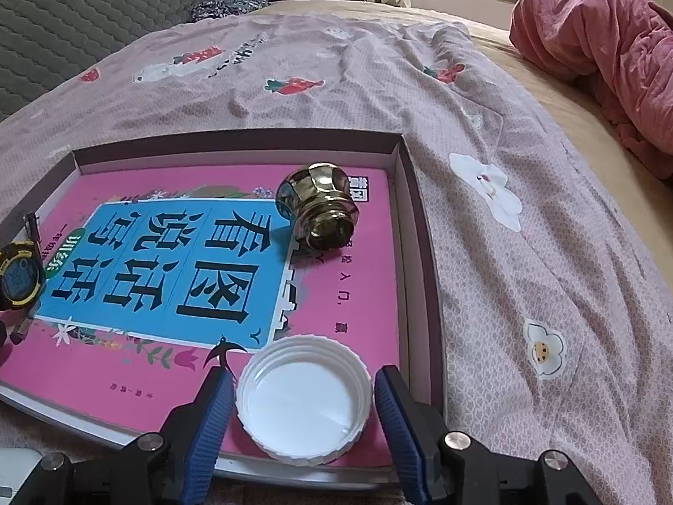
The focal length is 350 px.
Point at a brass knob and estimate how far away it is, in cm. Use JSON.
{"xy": [318, 208], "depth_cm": 17.2}
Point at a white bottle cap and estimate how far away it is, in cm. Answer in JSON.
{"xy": [304, 409], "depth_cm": 12.2}
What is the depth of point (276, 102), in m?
0.349
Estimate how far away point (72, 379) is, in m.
0.144
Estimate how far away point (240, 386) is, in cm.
11.9
